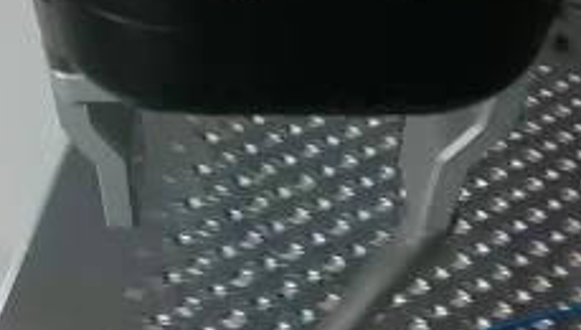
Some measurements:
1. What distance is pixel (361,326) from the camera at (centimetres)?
22.0 cm
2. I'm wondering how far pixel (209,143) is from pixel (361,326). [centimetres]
17.3 cm
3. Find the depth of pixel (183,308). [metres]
0.319 m
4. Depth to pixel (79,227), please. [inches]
12.9 in
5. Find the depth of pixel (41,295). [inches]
12.0 in
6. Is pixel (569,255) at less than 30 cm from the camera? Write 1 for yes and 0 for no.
0
